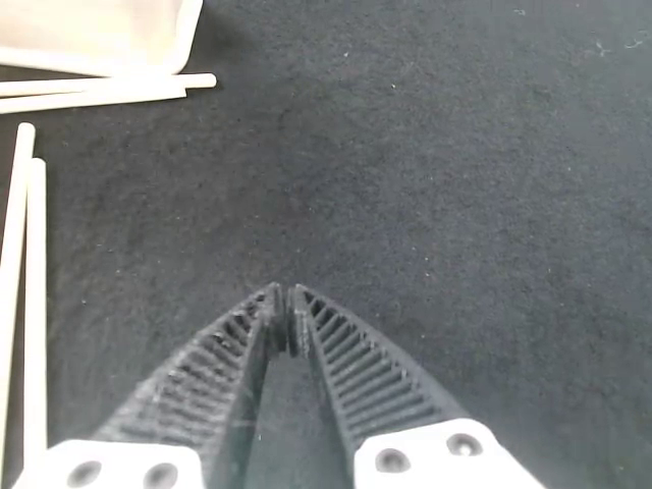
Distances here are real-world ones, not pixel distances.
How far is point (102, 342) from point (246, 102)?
119mm

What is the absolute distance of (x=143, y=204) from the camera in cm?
18.5

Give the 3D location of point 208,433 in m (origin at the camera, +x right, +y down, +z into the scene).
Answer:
(-0.020, 0.036, 0.085)

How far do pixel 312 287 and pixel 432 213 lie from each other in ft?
0.204

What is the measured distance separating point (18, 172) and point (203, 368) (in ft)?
0.445

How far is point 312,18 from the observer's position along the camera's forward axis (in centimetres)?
24.0

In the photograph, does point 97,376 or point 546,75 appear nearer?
point 97,376

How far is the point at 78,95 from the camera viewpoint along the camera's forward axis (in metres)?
0.202

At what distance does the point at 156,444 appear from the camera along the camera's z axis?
79 millimetres

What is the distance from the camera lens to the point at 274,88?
0.218 meters

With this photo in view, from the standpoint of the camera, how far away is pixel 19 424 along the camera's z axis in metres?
0.147

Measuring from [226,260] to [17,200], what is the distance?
0.271 feet

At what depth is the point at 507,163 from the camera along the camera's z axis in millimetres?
213

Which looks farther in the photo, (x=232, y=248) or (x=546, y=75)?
(x=546, y=75)

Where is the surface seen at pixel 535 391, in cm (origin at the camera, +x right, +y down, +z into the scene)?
(7.8, 5.6, 17.0)

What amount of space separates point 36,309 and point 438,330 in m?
0.145

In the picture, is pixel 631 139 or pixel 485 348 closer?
pixel 485 348

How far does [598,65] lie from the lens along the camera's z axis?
24.7 cm

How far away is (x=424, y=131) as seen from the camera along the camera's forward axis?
0.216 meters

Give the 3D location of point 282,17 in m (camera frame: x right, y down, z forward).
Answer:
(-0.019, -0.113, 0.238)

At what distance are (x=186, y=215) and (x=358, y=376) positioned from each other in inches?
4.43
